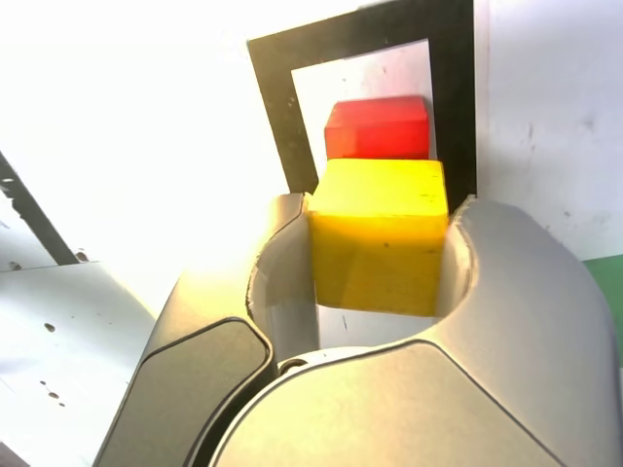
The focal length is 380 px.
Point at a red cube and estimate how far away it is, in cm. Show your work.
Position in the image: (377, 128)
Endpoints: (325, 127), (430, 127)
Apparent size = 430 − 325 = 105 px
True size ≈ 4.0 cm
Depth = focal length × true size / apparent size = 380 × 4.0 / 105 = 14.5 cm
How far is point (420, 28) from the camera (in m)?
0.158
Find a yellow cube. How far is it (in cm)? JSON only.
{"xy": [379, 233], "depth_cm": 11.3}
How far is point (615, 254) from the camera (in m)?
0.200
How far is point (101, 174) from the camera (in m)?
0.226
